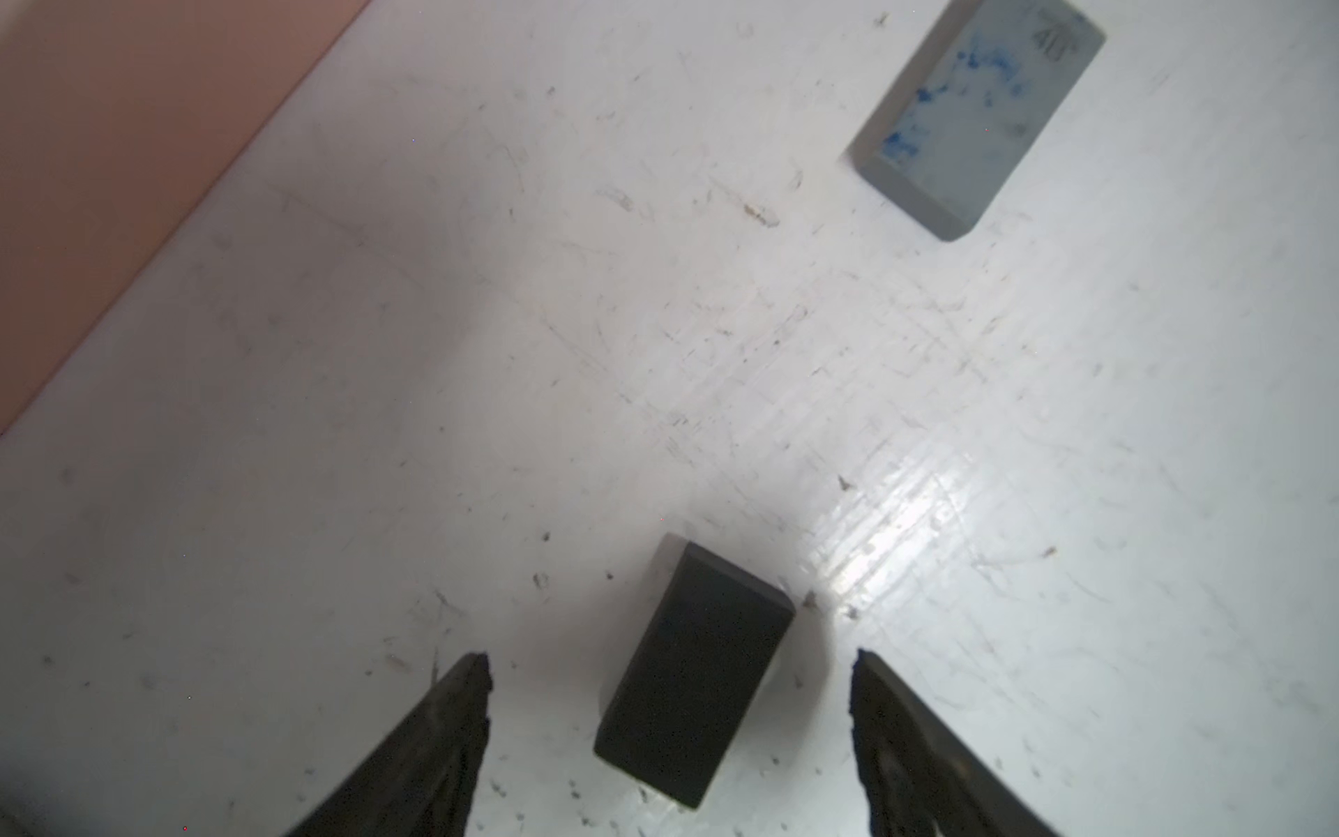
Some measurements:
approx. length of the dark eraser at 722,617 (centimeters) ... 4.6
camera depth of the dark eraser at 722,617 (centimeters) ... 9.7
true width of the dark eraser at 722,617 (centimeters) ... 2.5
